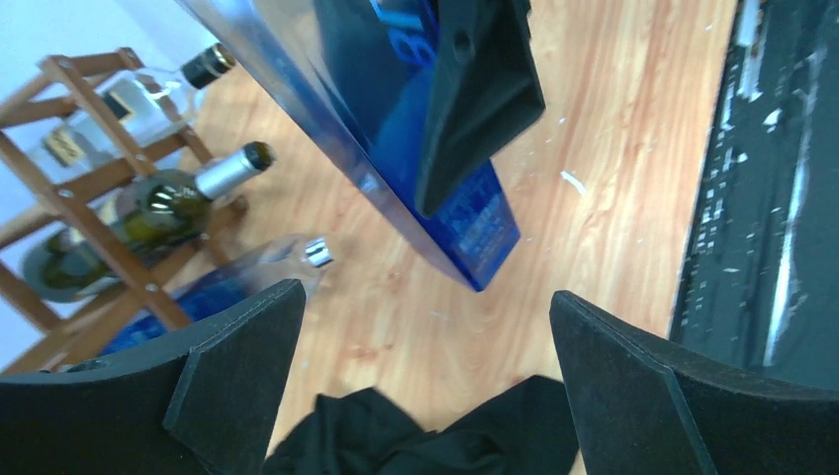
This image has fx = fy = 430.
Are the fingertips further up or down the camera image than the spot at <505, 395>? up
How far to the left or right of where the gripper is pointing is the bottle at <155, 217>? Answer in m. left by 0.256 meters
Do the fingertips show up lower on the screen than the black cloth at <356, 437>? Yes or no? no
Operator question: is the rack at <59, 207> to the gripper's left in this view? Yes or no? yes
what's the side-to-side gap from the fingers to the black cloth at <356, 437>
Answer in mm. left by 69 millimeters
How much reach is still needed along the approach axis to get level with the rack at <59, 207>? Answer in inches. ~6.4 inches
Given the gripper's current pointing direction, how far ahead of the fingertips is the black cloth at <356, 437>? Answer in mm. ~38 millimeters
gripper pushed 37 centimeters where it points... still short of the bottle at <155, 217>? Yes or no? no
